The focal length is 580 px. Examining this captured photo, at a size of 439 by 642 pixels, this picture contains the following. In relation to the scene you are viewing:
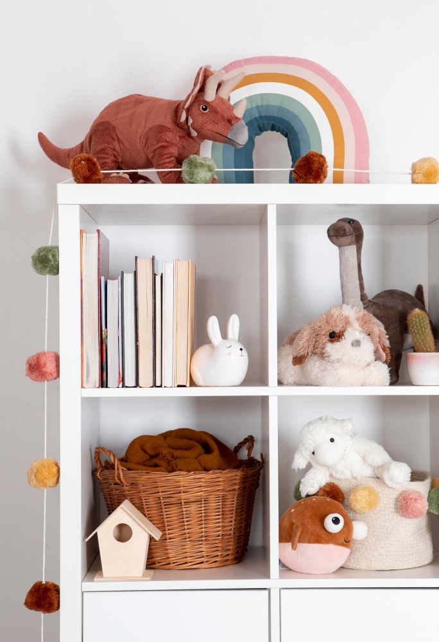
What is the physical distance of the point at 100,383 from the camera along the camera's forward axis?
3.73 feet

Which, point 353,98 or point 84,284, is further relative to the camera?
point 353,98

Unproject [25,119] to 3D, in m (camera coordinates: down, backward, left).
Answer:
(-0.49, -1.42, 0.47)

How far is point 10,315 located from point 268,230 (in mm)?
693

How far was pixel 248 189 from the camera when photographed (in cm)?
111

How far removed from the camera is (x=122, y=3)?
56.0 inches

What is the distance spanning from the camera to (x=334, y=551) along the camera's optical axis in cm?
110

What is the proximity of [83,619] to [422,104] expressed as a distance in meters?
1.37

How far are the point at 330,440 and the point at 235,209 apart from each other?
51cm

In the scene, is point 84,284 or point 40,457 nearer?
point 84,284

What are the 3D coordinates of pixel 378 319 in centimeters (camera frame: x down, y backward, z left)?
(0, -125, -34)

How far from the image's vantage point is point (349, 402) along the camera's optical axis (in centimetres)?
140

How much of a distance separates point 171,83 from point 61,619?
1195mm

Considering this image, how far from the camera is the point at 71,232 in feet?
3.62

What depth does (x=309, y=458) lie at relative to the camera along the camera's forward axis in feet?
3.96

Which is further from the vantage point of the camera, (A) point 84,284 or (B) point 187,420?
(B) point 187,420

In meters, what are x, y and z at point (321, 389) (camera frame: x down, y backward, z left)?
(0.13, -1.12, -0.20)

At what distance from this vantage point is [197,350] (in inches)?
45.2

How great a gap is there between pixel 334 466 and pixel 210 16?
1103mm

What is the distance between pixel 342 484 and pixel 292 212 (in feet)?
1.89

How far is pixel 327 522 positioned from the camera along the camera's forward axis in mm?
1099
